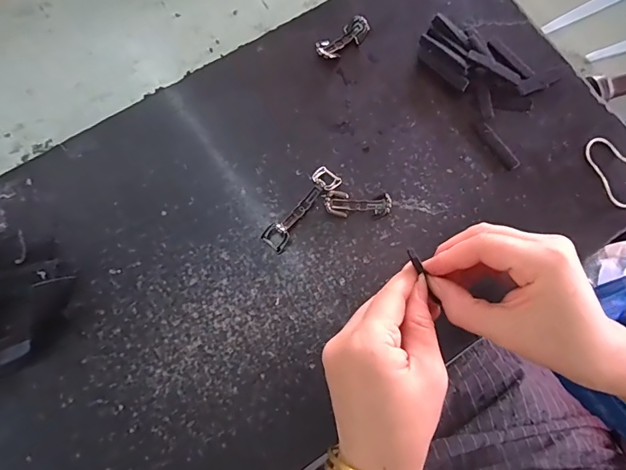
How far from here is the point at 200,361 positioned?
30.4cm

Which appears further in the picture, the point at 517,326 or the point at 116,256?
the point at 116,256

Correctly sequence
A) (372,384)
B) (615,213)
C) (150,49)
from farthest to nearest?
1. (150,49)
2. (615,213)
3. (372,384)

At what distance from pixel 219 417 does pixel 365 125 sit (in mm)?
239

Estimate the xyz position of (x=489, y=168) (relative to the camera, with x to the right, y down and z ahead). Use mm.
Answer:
(139, -52, 322)

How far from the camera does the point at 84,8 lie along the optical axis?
42.5 cm

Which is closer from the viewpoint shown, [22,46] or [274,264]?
[274,264]

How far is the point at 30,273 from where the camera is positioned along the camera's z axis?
1.023ft

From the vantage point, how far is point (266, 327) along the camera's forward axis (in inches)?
12.07

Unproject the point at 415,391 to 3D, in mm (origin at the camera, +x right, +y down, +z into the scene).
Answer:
(53, 80, 213)

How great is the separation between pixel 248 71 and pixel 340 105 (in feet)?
0.264

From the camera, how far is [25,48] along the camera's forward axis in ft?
1.369

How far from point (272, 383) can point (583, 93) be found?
33.6 centimetres

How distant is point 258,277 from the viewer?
0.317 metres

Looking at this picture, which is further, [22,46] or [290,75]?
[22,46]

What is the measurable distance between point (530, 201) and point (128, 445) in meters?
0.331

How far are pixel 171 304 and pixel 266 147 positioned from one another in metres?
0.136

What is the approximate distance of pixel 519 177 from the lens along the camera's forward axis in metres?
0.319

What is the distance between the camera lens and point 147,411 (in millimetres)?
298

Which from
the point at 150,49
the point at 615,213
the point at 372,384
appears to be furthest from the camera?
the point at 150,49

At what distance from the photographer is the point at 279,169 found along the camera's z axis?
33.7cm

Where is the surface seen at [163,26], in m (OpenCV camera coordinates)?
(-0.134, -0.191, 0.415)

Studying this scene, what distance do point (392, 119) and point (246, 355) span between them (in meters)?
0.211
